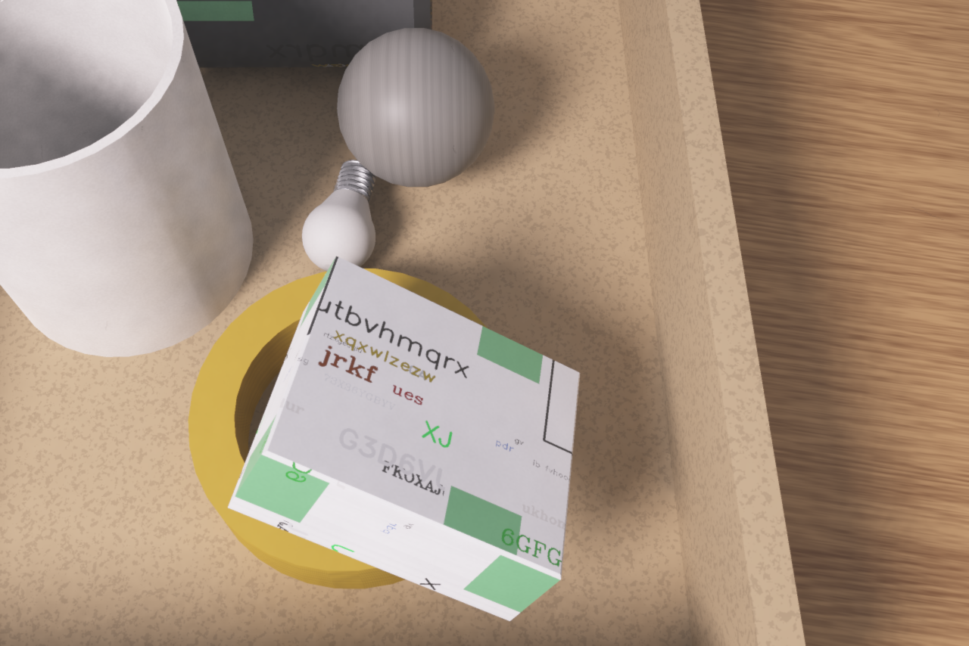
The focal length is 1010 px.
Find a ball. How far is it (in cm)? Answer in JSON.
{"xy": [415, 107], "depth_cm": 33.8}
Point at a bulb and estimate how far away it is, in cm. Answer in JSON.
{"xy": [343, 220], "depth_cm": 35.5}
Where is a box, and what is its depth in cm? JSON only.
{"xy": [417, 445], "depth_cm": 26.1}
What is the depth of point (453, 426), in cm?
27.1
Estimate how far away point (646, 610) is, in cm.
32.1
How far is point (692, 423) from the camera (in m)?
0.31
